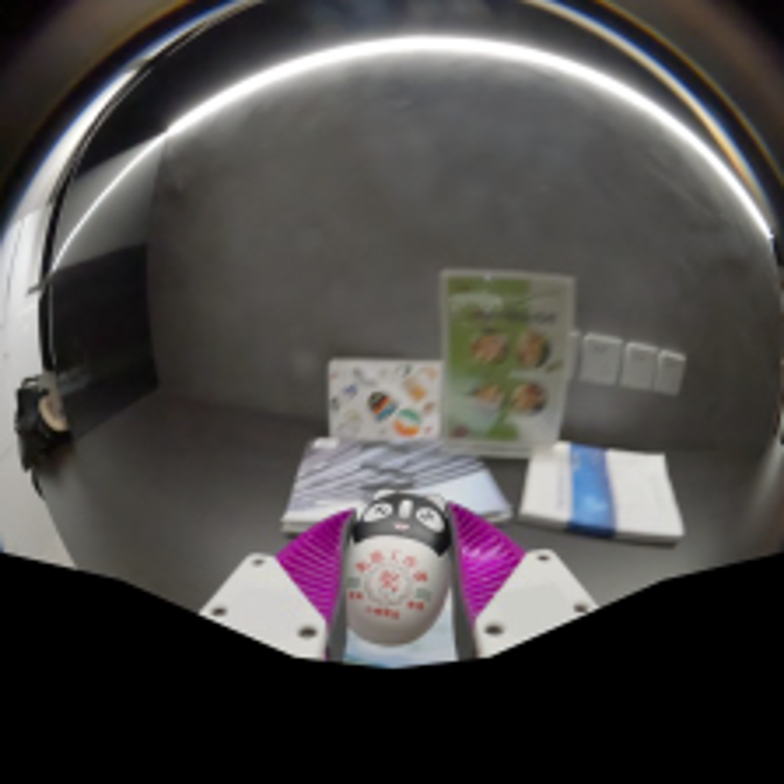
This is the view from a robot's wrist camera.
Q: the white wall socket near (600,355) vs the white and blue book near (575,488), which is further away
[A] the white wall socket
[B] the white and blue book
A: [A]
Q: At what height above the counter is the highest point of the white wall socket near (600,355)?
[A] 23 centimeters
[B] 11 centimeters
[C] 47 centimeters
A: [A]
